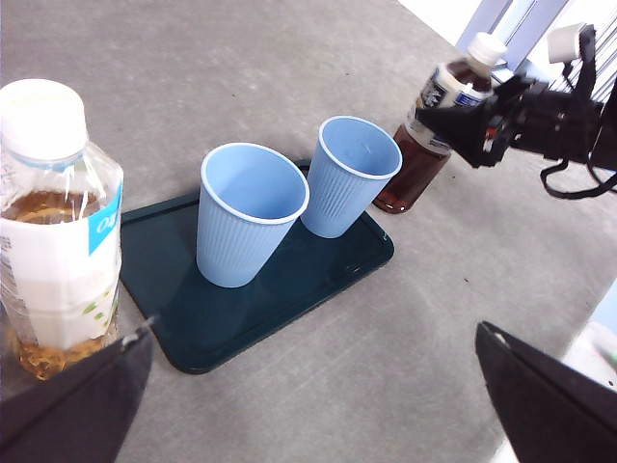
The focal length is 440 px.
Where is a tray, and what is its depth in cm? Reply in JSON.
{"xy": [206, 322], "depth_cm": 36.3}
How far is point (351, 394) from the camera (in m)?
0.370
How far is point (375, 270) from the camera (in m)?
0.469
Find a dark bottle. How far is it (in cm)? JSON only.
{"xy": [459, 82], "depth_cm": 40.6}
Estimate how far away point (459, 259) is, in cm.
52.7
